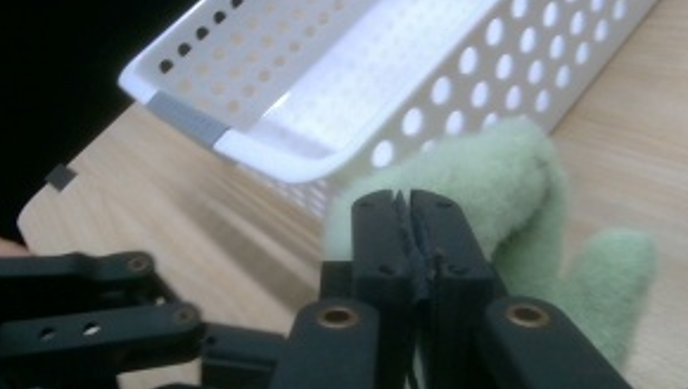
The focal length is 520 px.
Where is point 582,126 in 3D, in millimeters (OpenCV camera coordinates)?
(103, -29, 221)

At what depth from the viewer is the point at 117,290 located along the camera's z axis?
147 millimetres

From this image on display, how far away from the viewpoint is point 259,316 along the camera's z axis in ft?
0.796

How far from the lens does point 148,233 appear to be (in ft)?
1.104

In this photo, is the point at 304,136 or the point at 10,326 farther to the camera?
the point at 304,136

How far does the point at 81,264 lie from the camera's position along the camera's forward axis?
5.72 inches

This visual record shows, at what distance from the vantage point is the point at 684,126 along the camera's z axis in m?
0.198

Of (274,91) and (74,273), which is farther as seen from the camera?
(274,91)

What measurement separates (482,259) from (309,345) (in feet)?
0.098

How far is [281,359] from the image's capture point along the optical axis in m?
0.060

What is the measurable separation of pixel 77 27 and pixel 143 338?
1.698 ft

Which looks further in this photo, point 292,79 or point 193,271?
point 292,79

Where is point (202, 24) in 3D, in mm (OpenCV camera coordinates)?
(-86, -104, 317)

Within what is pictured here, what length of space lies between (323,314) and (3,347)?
102 millimetres

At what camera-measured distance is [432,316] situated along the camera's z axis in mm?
76

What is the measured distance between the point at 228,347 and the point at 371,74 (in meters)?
0.226

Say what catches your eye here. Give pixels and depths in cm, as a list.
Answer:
- toy (527, 190): 10.5 cm
- perforated basket (421, 20): 34.1 cm

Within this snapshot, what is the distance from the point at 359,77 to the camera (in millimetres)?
333
